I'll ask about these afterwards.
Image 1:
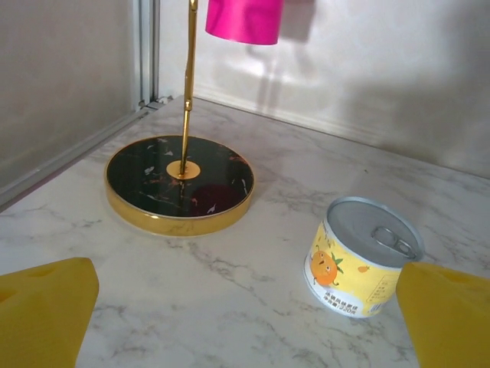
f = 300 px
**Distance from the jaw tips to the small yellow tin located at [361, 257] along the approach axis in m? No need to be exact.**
~0.08 m

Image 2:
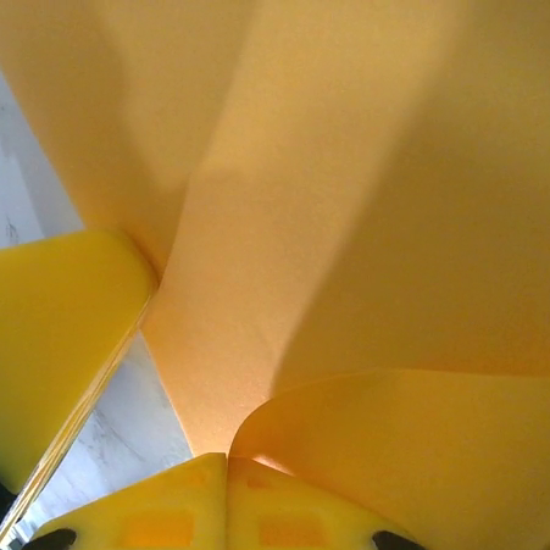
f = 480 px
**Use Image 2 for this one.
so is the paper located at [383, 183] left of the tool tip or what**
no

